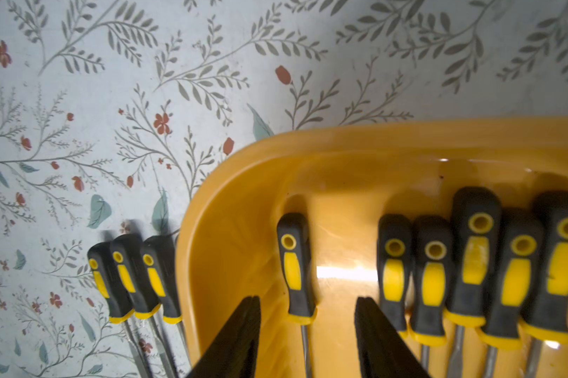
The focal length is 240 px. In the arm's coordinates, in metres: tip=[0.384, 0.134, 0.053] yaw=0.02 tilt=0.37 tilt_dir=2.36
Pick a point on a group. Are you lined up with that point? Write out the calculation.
Group: pixel (476, 257)
Going straight down, the gripper lands at: (330, 254)
Error right in the image ≈ 0.066 m
Error up in the image ≈ 0.017 m
Image right, in the arm's axes = (cos(yaw), sin(yaw)) = (cos(0.02), sin(0.02)) = (1.000, 0.020)
Image up, in the arm's axes = (-sin(yaw), cos(yaw)) = (-0.020, 1.000)
Move = error right * image right + error up * image up = 0.066 * (1.000, 0.020) + 0.017 * (-0.020, 1.000) = (0.066, 0.018) m
Goal = tip + move = (0.384, 0.134) + (0.066, 0.018) = (0.450, 0.152) m
Length of the move = sqrt(0.066^2 + 0.018^2) = 0.068 m
Lined up (within 0.02 m)? 0.068 >= 0.02, so no
